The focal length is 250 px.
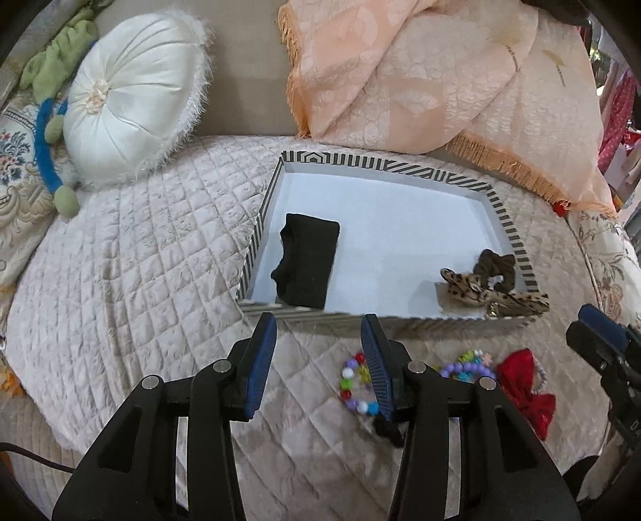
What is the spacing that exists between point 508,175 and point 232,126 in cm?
58.7

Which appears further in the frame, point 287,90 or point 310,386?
point 287,90

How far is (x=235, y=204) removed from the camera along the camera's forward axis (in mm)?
308

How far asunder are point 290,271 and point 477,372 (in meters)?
0.195

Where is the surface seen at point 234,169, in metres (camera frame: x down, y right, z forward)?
(-0.145, -0.128, 0.352)

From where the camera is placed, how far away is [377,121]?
1.196 ft

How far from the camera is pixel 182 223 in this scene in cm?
28.7

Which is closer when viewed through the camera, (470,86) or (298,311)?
(298,311)

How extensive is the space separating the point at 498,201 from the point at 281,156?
32.4 cm

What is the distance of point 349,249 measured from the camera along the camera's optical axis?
26.4 centimetres

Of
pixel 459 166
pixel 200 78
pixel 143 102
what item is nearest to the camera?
pixel 143 102

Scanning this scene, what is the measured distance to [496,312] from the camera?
21.5cm

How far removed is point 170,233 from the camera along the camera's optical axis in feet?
0.907

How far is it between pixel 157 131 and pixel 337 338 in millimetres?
401

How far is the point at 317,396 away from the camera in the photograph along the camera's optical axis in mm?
180

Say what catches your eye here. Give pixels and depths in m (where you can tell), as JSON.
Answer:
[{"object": "multicolour bead bracelet", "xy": [354, 380]}, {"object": "striped-rim tray", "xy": [384, 165], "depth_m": 0.317}, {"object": "brown scrunchie", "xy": [494, 266], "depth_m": 0.227}, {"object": "white round cushion", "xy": [132, 96]}, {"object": "small black hair tie", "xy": [386, 431]}, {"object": "peach fringed throw", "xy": [440, 76], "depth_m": 0.277}]

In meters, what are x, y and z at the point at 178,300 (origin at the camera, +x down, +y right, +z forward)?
(0.039, -0.143, 0.225)

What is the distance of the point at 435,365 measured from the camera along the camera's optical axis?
7.75 inches
